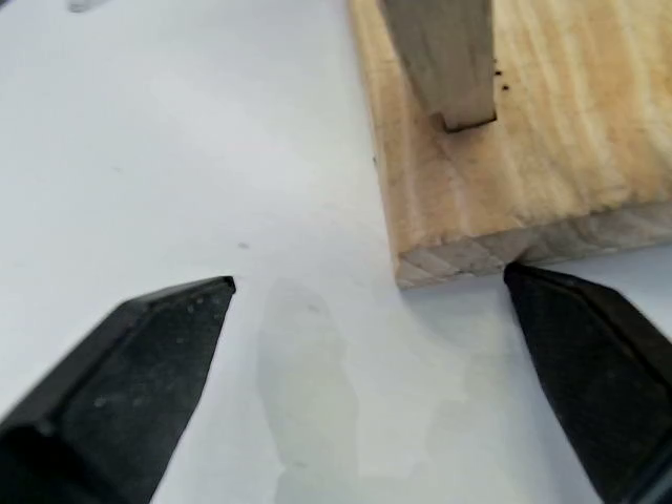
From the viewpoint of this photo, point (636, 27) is 8.2cm away.
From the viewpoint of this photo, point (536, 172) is 7.8cm away.
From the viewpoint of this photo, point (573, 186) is 7.6cm away.
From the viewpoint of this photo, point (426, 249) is 8.4cm away.
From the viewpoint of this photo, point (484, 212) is 7.6cm away.
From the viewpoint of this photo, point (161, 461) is 6.6cm away.
